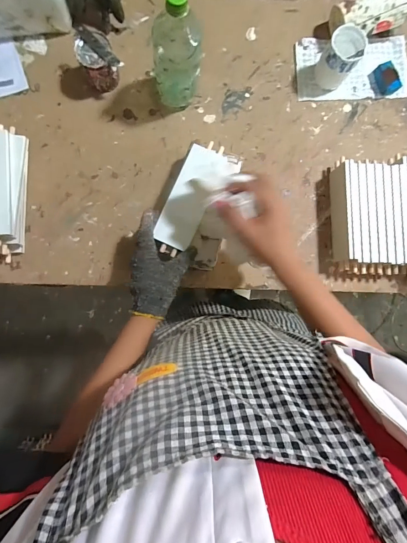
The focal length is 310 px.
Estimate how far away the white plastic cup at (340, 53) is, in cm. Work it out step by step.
Opposite edges: (358, 26), (323, 90)
Actual span: about 13.6 cm
Span in pixels = sqrt((358 - 323)^2 + (90 - 26)^2) = 73 px
Distance = focal length * actual span / span in pixels = 310 * 13.6 / 73 = 57.8 cm
